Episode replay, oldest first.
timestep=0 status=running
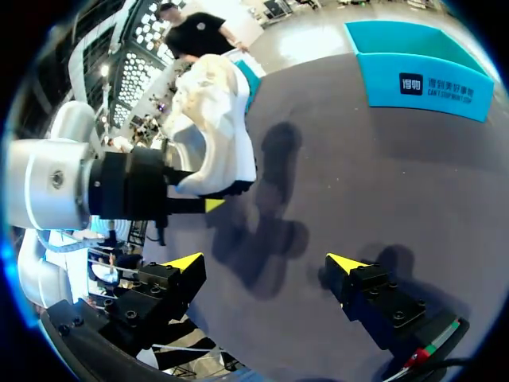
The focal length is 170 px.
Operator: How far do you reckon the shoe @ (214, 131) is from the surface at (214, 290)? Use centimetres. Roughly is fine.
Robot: Roughly 37 cm
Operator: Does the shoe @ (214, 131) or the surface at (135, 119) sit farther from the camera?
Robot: The surface at (135, 119)
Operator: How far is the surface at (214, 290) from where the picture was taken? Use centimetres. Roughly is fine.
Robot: Roughly 36 cm
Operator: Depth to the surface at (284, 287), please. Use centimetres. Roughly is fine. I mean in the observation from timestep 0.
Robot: Roughly 28 cm
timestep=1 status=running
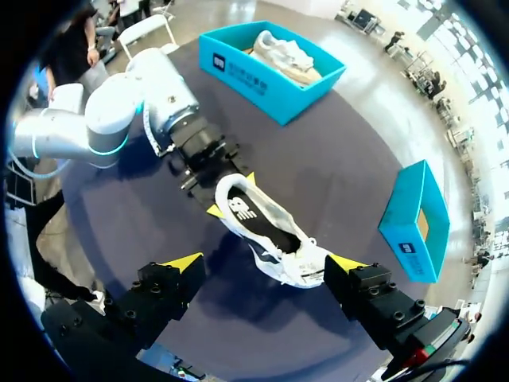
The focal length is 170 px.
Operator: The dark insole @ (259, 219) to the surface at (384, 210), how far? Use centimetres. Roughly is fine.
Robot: Roughly 42 cm
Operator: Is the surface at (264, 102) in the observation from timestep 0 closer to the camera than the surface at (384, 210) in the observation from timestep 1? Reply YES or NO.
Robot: NO
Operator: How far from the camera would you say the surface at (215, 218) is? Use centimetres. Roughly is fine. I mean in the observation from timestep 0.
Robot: Roughly 44 cm
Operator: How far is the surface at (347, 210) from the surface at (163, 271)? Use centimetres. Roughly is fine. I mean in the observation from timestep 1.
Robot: Roughly 44 cm
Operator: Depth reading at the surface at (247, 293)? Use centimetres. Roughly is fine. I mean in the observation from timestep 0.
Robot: Roughly 31 cm
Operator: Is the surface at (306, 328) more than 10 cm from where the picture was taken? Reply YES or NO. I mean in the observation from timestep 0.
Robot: YES
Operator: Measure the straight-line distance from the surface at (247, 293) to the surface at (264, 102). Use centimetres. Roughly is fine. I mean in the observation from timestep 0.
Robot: Roughly 57 cm
